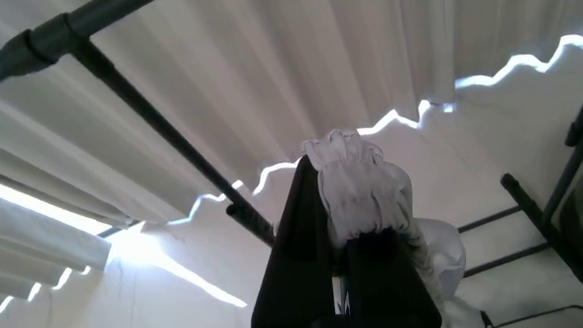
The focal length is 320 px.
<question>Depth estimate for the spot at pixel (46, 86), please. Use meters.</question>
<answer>approx. 1.04 metres</answer>
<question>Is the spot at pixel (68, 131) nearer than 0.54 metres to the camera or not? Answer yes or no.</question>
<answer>no</answer>
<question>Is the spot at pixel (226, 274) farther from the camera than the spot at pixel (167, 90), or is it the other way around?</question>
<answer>the spot at pixel (226, 274)</answer>
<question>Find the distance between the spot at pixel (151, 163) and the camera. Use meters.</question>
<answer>approx. 1.43 metres</answer>
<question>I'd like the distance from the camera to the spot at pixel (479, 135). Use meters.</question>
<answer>approx. 1.30 metres</answer>
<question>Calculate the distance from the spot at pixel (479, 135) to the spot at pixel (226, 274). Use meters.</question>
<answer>approx. 1.21 metres</answer>
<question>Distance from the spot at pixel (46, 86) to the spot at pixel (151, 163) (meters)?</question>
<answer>approx. 0.49 metres</answer>
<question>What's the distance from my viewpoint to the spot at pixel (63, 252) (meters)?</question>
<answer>approx. 1.54 metres</answer>
